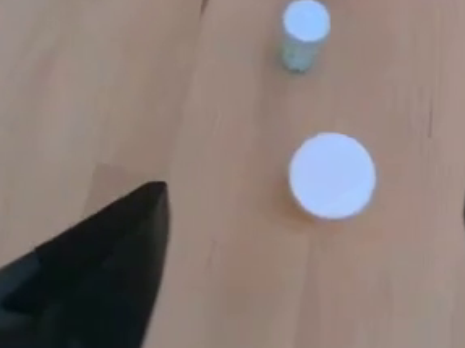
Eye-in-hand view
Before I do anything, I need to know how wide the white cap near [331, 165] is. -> About 4 centimetres
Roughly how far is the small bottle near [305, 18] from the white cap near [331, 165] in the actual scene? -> About 9 centimetres
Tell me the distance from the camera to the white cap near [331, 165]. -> About 27 centimetres
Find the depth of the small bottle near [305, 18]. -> About 30 centimetres
